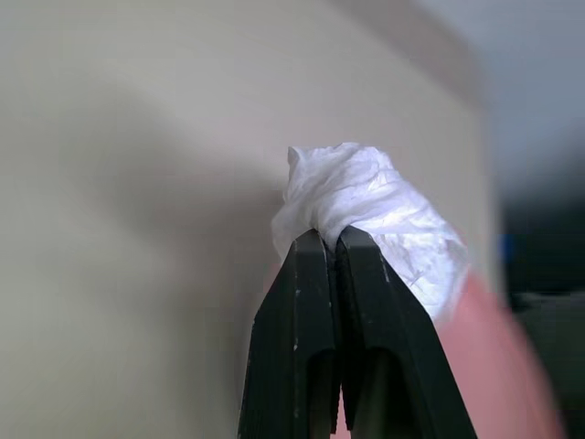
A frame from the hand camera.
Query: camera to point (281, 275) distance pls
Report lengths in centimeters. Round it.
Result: 7
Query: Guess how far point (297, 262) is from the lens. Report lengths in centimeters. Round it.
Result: 7
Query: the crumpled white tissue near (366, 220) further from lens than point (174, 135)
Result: No
